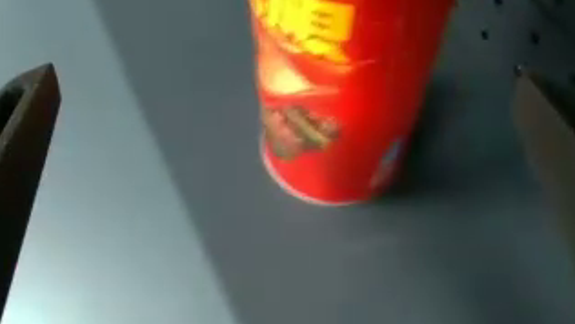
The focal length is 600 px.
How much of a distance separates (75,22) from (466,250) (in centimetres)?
25.6

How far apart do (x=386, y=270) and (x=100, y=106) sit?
174mm

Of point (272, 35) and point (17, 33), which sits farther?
point (17, 33)

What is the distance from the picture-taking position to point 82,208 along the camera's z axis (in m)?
0.30

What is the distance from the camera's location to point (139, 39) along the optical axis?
34.5 cm

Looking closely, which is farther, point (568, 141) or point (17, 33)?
point (17, 33)

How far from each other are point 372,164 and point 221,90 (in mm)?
110

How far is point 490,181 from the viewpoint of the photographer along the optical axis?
0.30 metres

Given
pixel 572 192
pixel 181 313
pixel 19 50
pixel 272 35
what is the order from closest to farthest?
pixel 572 192, pixel 272 35, pixel 181 313, pixel 19 50

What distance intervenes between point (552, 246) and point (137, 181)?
20.1 cm

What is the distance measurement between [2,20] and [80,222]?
0.503ft

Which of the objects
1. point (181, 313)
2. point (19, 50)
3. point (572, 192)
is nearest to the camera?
point (572, 192)

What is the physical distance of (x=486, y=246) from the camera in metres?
0.29

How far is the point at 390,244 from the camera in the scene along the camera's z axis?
0.943 ft

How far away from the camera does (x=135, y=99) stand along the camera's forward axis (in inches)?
12.84

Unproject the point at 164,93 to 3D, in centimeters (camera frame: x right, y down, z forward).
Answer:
(-6.9, -3.8, 32.7)

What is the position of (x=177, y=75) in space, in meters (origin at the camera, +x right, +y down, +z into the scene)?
(-0.063, -0.049, 0.333)

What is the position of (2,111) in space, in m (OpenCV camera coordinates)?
(-0.051, -0.009, 0.104)

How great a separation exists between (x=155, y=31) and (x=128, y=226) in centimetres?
12.2

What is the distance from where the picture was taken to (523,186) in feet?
0.99

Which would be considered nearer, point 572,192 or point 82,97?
point 572,192

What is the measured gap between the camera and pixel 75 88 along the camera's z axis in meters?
0.33

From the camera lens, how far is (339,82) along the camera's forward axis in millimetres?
204
